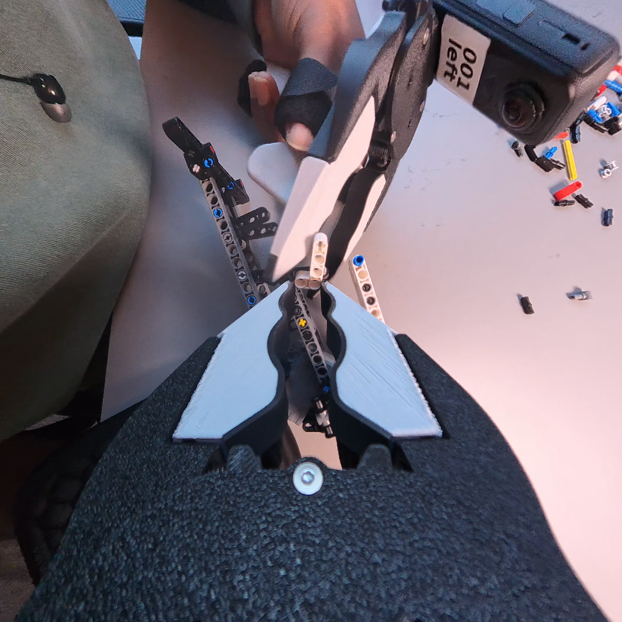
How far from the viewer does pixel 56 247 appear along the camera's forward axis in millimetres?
143

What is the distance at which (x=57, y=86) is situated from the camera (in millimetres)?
140

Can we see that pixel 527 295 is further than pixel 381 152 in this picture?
Yes

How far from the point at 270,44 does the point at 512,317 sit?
0.913 ft

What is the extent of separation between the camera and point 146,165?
208 mm

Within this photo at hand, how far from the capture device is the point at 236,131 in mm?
233

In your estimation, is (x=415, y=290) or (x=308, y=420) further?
(x=415, y=290)

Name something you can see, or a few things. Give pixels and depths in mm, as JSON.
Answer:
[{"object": "pale bench", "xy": [471, 370], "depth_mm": 223}]

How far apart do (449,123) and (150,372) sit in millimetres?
348

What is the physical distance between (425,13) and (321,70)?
2.14 inches

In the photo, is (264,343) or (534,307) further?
(534,307)

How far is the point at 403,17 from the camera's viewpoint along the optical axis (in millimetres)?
116

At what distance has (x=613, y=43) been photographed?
0.352ft

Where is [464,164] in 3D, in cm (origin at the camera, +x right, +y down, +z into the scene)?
(14.5, -13.9, 24.7)

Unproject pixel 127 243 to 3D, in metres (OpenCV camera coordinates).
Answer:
(-0.136, -0.050, 0.194)

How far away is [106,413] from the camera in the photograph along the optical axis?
0.20 meters

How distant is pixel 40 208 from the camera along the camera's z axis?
0.14 metres

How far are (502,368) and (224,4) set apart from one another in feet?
1.34
